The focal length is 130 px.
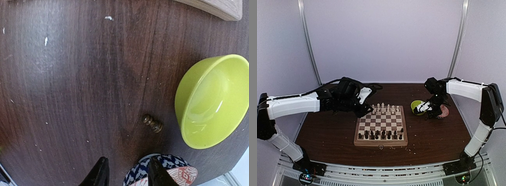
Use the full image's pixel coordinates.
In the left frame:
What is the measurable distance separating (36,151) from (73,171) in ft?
0.240

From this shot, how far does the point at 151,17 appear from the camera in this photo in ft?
0.388

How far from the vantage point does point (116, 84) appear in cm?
14.1

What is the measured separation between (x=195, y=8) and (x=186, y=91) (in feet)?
0.333

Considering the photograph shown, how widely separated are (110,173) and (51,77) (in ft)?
0.603

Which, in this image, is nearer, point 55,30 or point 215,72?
point 55,30

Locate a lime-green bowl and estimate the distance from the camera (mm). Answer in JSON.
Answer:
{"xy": [212, 101], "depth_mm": 154}

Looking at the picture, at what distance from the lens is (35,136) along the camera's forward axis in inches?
6.02

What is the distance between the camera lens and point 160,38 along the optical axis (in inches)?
5.05

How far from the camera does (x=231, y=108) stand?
14.4 centimetres

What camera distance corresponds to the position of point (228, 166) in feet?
0.988

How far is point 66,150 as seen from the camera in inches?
6.65

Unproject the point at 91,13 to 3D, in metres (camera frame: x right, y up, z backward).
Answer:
(-0.033, 0.076, -0.110)

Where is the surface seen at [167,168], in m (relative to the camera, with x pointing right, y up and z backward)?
(0.047, -0.088, -0.129)

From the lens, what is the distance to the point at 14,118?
0.137 metres

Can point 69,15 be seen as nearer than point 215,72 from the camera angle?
Yes

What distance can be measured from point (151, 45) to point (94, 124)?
11.3 centimetres

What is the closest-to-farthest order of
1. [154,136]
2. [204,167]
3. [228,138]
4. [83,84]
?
1. [83,84]
2. [154,136]
3. [228,138]
4. [204,167]
